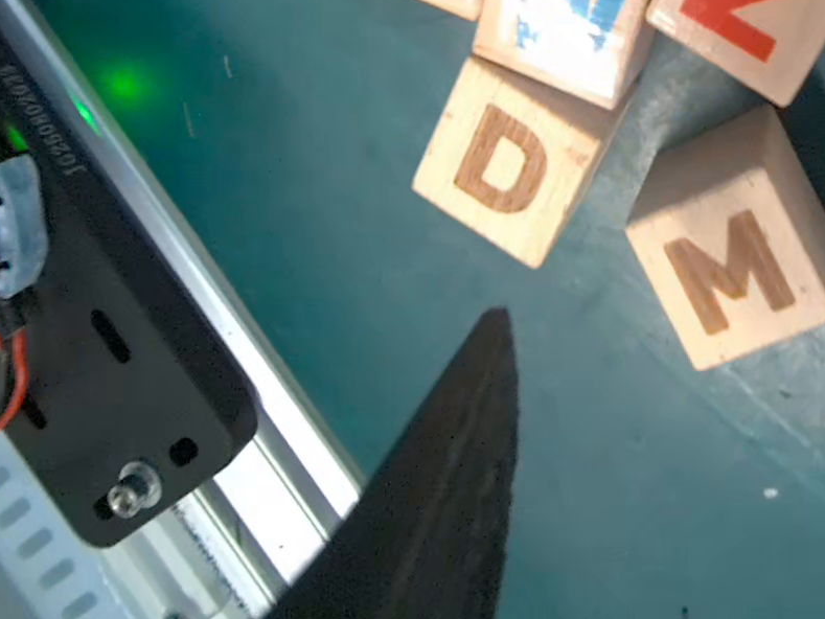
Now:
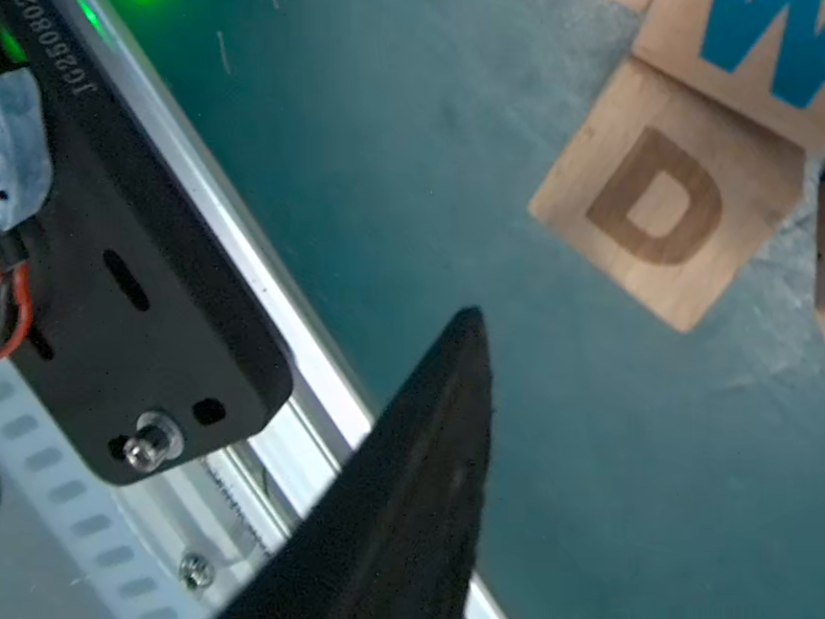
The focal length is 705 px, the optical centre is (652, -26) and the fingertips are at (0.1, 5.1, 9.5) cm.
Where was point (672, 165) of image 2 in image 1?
[508, 131]
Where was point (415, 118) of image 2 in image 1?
[345, 154]
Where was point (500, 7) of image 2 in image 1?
[403, 52]
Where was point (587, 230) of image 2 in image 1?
[456, 195]
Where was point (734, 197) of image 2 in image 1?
[554, 147]
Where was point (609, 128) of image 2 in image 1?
[462, 111]
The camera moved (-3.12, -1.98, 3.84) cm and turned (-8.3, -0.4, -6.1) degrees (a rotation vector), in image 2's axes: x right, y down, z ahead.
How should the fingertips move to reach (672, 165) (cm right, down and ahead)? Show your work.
Same point in image 1: (508, 131)
Lens distortion: small
Corrected for the turn = (508, 131) rotated by (8.3, 0.4, 6.1) degrees = (506, 11)
Disparity in x = 506 - 672 = -166 px
Pixels from centre = 506 - 652 = -146 px
Depth = (focal length * move right - pixels from centre * move ahead) / disparity = (705 * (-3.12) - (-146) * 3.84) / (-166) = (-2199.6 - (-560.64)) / (-166) = -1638.96 / (-166) = 9.9 cm
Right of the camera: about 0.3 cm
Down from the camera: about 2.5 cm
From the fingertips = (right, down, depth) - fingertips = (0.3, 2.5, 9.9) - (0.1, 5.1, 9.5) = (0.2, -2.6, 0.4) cm
If I closed now, would that point be between the fingertips? no
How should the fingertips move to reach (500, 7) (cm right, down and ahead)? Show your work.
Same point in image 1: (403, 52)
Lens distortion: small
Corrected for the turn = (403, 52) rotated by (8.3, 0.4, 6.1) degrees = (408, -77)
Disparity in x = 408 - 500 = -92 px
Pixels from centre = 408 - 652 = -244 px
Depth = (focal length * move right - pixels from centre * move ahead) / disparity = (705 * (-3.12) - (-244) * 3.84) / (-92) = (-2199.6 - (-936.96)) / (-92) = -1262.64 / (-92) = 13.7 cm
Right of the camera = (x - centre x) * depth / focal length = (500 - 652) * 13.7 / 705 = -3.0 cm
Down from the camera = (y - centre y) * depth / focal length = (7 - (-26)) * 13.7 / 705 = 0.6 cm
From the fingertips = (right, down, depth) - fingertips = (-3.0, 0.6, 13.7) - (0.1, 5.1, 9.5) = (-3.1, -4.5, 4.2) cm
If I closed now, would that point be between the fingertips? no
